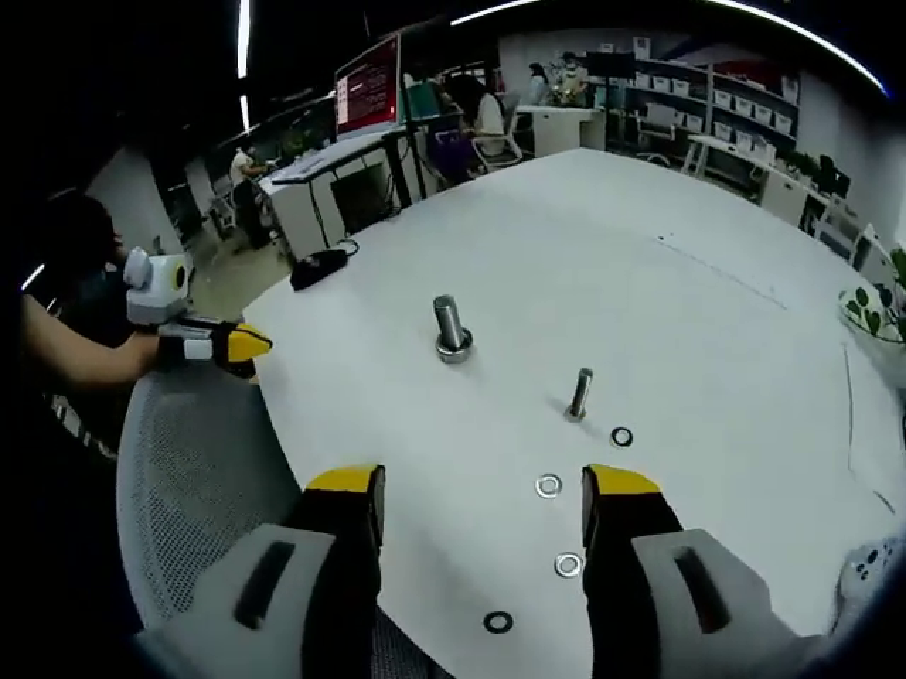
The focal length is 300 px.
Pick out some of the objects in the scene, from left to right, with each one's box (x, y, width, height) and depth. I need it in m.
1. large silver bolt: [433, 294, 40, 70], 0.274 m
2. white chair: [471, 95, 53, 78], 1.879 m
3. silver metal washer: [535, 474, 27, 25], 0.190 m
4. silver metal washer: [554, 552, 29, 27], 0.146 m
5. large silver bolt: [565, 368, 28, 54], 0.219 m
6. white chair: [637, 103, 38, 64], 2.742 m

